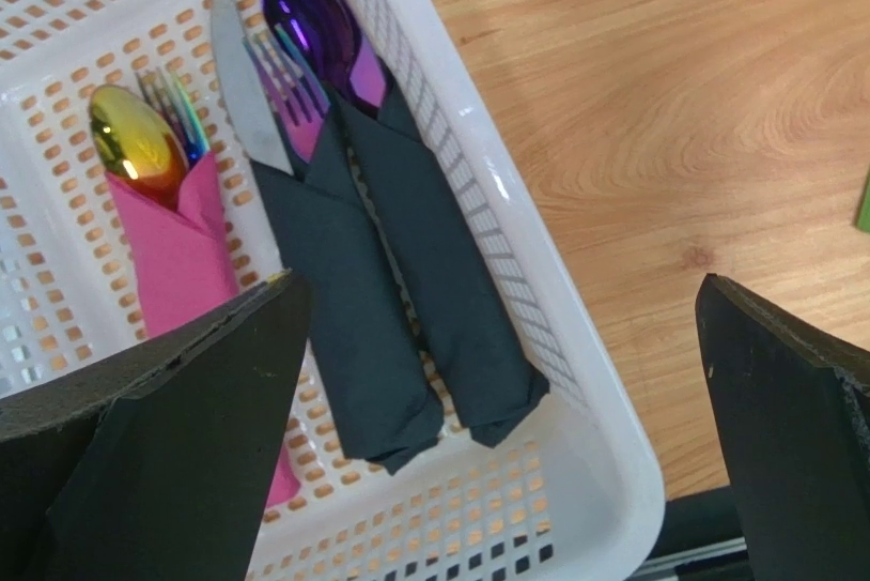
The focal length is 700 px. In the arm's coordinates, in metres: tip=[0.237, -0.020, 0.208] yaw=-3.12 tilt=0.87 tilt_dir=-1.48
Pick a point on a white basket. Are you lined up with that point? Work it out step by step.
White basket: at (518, 228)
Where the gripper would land if lowered vertically: (524, 255)
Gap right in the picture ≈ -0.003 m
Gap up in the picture ≈ 0.010 m
Picture right, in the arm's axes = (cos(yaw), sin(yaw)) = (cos(-3.12), sin(-3.12)) = (-1.000, -0.022)
Picture up, in the arm's axes = (-sin(yaw), cos(yaw)) = (0.022, -1.000)
Move = gap right * picture right + gap up * picture up = -0.003 * (-1.000, -0.022) + 0.010 * (0.022, -1.000) = (0.003, -0.010) m
Target = tip + move = (0.237, -0.020) + (0.003, -0.010) = (0.240, -0.030) m
Length of the move = sqrt(0.003^2 + (-0.010)^2) = 0.010 m
Lined up (within 0.02 m)? 0.010 < 0.02, so yes
